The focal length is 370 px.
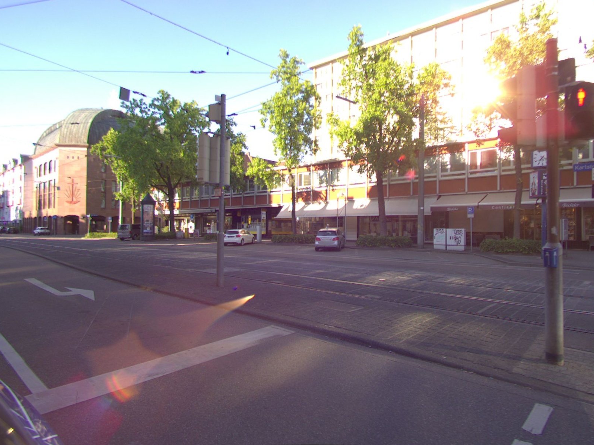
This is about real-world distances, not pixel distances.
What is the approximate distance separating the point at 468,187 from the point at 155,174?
3720 cm

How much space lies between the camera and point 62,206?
228ft

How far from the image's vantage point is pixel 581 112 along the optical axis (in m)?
3.45

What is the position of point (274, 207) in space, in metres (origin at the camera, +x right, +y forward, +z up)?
(-2.45, 42.21, 1.60)

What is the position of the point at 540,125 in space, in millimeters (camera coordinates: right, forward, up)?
(2576, 3803, 994)

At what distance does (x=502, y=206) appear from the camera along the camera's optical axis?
2374cm

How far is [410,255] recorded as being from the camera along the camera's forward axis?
24249 mm

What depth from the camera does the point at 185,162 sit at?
42781 millimetres

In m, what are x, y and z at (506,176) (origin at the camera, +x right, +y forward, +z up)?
(14.89, 25.61, 3.15)

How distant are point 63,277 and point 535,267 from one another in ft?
59.5

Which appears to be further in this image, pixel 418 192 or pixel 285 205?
pixel 285 205

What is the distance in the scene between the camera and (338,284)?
9.70 metres

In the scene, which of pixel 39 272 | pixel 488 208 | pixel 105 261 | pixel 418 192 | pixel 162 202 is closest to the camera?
pixel 39 272

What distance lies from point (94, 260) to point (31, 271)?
370 centimetres

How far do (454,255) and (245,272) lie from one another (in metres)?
15.8

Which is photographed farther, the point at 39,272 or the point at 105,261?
the point at 105,261

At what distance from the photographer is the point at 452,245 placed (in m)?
24.0

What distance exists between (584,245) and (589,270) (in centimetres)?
1169

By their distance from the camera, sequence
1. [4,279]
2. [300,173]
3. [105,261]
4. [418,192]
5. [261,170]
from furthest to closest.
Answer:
[300,173]
[261,170]
[418,192]
[105,261]
[4,279]

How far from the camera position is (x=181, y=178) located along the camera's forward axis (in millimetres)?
47378

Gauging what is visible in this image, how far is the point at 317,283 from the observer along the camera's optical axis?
9.60 m

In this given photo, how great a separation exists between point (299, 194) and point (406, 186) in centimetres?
1266

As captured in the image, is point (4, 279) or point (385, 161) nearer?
point (4, 279)
